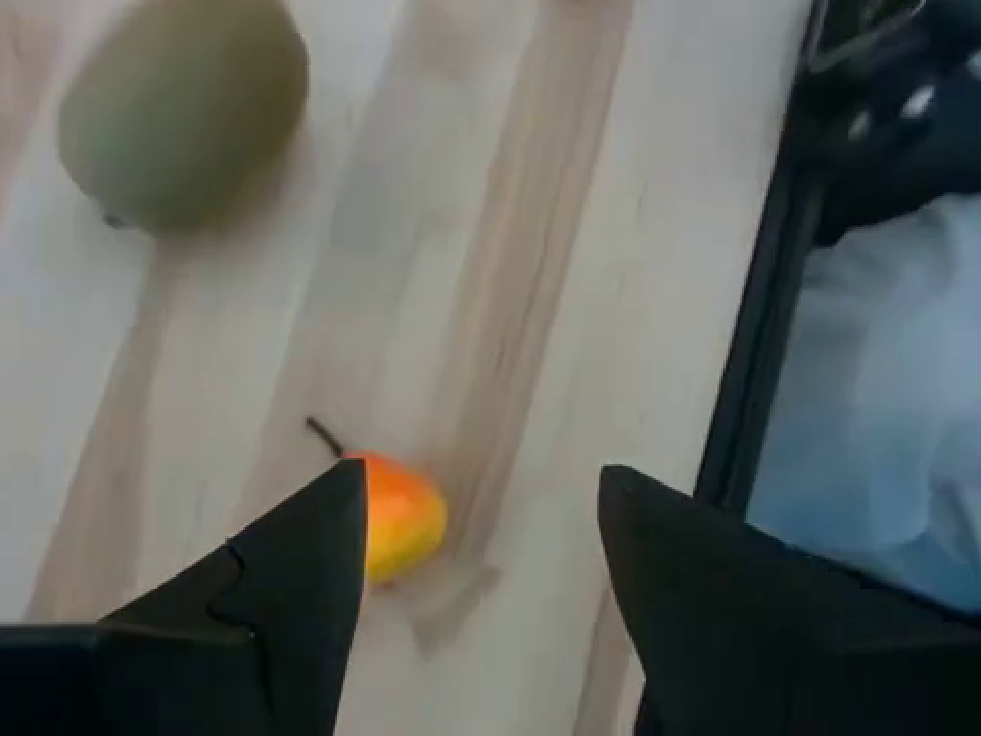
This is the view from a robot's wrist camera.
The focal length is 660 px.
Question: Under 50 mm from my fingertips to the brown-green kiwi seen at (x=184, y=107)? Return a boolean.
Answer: false

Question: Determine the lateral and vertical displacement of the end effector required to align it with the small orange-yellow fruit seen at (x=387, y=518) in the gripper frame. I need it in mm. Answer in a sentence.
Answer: The move is 21 mm left and 45 mm down.

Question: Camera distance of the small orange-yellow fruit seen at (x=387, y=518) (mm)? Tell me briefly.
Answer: Maybe 184 mm.

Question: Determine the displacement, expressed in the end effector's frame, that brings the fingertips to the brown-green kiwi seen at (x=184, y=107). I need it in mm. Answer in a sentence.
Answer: The hand-frame displacement from the fingertips to the brown-green kiwi seen at (x=184, y=107) is 67 mm left, 62 mm up and 71 mm forward.

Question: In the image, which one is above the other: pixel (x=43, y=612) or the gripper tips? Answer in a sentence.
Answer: The gripper tips appear above pixel (x=43, y=612) in the image.

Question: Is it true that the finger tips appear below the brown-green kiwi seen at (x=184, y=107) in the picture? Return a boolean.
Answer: True.

